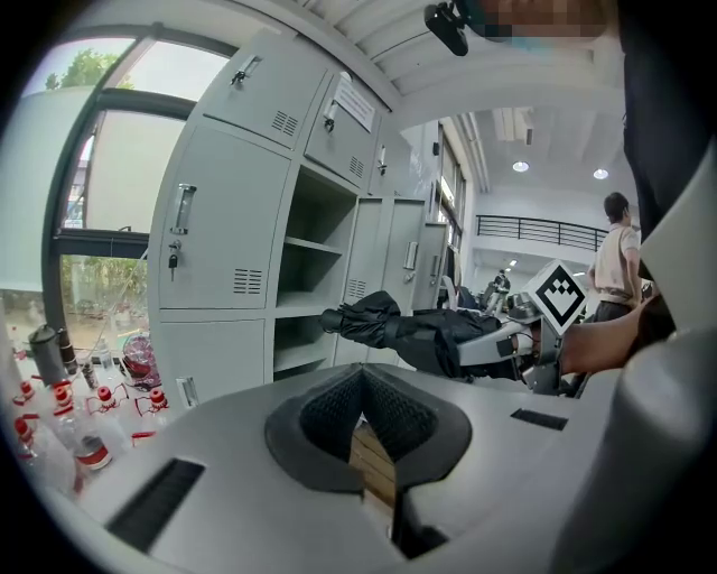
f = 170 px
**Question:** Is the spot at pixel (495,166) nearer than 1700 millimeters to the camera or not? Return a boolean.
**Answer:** False

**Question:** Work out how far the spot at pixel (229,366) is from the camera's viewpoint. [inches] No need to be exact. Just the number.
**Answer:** 14

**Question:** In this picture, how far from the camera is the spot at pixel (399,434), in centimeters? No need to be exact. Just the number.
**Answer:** 7

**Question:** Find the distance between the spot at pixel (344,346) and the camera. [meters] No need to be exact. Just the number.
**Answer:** 0.64

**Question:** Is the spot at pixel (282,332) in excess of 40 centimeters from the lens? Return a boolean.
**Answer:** True

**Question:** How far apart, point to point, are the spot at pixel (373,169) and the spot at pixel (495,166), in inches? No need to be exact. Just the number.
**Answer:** 233

